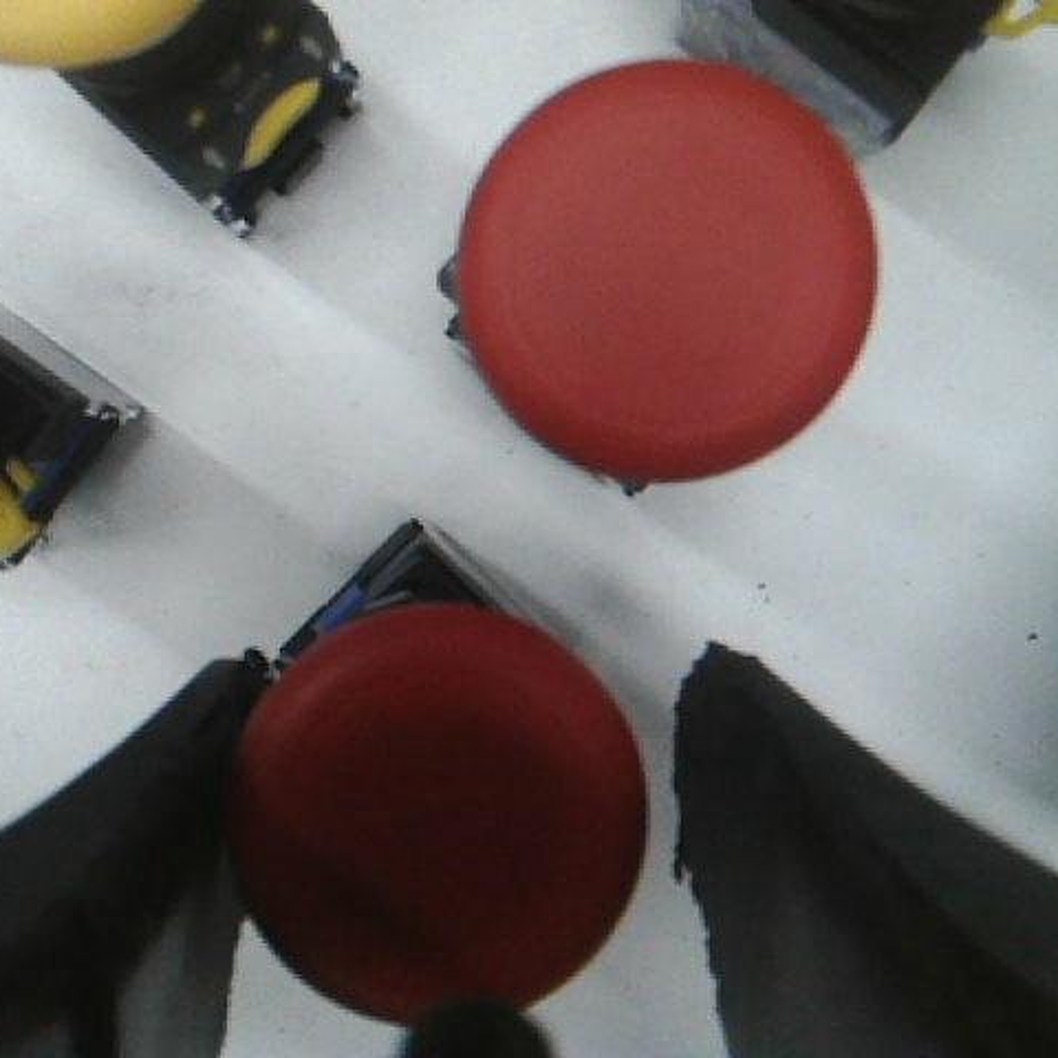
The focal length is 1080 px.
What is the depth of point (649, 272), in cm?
9.8
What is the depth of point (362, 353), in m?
0.17
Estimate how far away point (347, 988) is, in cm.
9.3
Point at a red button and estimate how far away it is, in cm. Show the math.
Location: (666, 243)
Opposite edges: (665, 62), (665, 479)
Size in pixels = 479 - 62 = 417 px
Real size ≈ 3.8 cm
Depth = focal length * real size / size in pixels = 1080 * 3.8 / 417 = 9.8 cm
